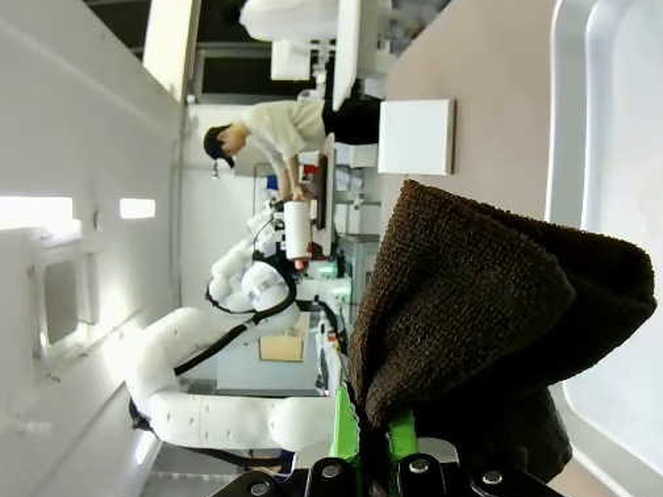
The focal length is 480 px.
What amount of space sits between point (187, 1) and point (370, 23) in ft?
14.511

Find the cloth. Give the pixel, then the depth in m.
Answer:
[488, 317], 0.112 m

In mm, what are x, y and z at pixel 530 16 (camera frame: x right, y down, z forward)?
(197, -237, 417)

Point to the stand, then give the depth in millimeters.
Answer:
[416,136], 671 millimeters

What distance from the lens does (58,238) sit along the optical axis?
9.324ft

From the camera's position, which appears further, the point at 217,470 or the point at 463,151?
the point at 217,470

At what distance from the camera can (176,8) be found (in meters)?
5.148

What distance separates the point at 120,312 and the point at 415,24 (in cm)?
353.4

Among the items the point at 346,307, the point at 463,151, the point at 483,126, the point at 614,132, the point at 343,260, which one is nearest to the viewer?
the point at 614,132

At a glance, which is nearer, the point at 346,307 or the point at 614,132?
the point at 614,132

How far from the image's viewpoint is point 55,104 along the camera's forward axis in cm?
268.8

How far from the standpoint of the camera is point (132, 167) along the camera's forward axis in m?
4.178

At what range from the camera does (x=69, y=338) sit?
2967 mm

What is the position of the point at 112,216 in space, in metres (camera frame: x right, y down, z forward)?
(-1.844, -0.285, 3.766)

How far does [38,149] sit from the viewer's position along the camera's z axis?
2542mm

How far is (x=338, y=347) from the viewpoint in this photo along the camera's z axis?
99.23 inches

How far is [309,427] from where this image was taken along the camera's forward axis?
2.710 feet

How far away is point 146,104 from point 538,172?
4723mm

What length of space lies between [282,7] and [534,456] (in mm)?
3857
